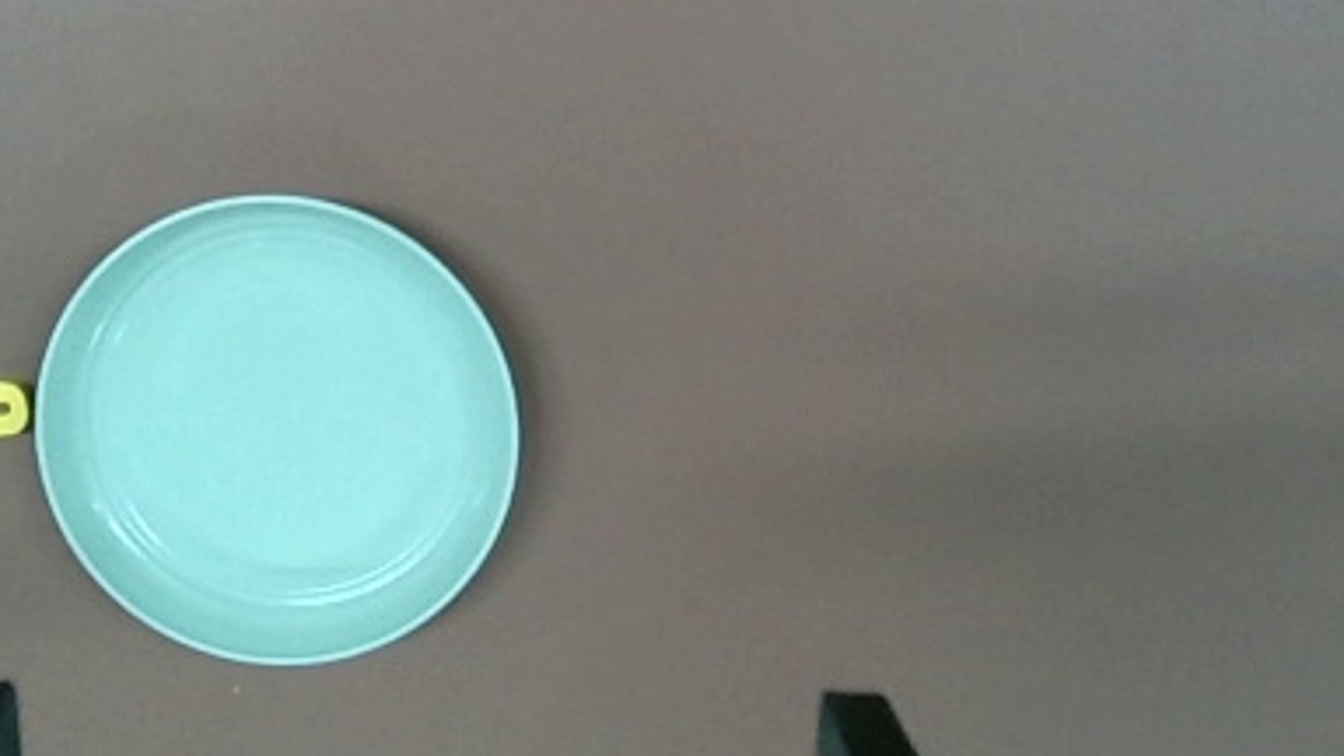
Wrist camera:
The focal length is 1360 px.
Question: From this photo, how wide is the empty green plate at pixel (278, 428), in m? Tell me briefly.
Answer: 0.199m wide.

